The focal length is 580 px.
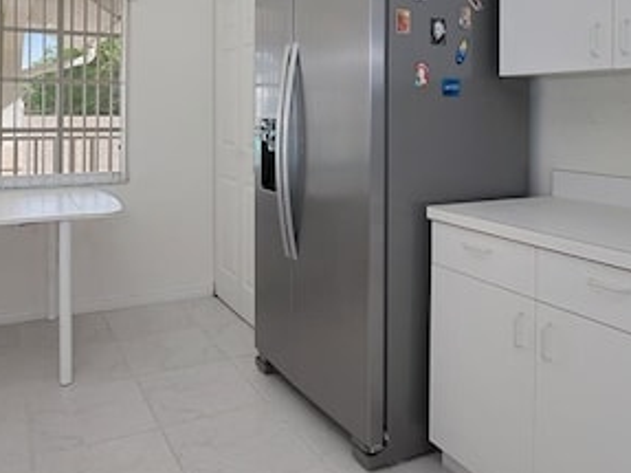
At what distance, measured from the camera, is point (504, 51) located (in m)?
2.12

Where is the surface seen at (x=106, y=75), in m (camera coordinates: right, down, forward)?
(-1.38, -1.06, 3.59)

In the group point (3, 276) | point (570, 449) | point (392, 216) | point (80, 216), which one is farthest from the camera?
point (3, 276)

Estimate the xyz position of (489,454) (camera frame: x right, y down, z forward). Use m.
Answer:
(0.53, 0.65, 1.99)

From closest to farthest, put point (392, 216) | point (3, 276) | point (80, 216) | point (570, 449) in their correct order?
point (570, 449) → point (392, 216) → point (80, 216) → point (3, 276)

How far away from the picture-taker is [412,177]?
2095mm

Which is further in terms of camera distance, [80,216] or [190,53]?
[190,53]

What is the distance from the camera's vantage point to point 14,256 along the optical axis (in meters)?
3.42

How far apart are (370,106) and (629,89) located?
0.94m

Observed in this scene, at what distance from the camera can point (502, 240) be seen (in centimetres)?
184

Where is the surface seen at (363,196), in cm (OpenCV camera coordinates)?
(16, -15, 205)

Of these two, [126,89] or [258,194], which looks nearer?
[258,194]

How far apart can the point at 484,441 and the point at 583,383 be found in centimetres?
45

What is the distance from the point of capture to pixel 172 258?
391 cm

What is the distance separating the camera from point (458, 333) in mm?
2046

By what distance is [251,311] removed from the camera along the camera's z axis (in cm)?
357

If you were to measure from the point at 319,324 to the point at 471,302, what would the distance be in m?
0.64

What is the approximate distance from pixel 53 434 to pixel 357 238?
4.73ft

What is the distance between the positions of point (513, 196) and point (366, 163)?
0.72 m

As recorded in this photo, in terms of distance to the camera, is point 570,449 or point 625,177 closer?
point 570,449

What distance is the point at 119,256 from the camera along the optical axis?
374 centimetres

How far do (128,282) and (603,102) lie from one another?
9.55ft

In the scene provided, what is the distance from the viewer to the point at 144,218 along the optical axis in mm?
3778
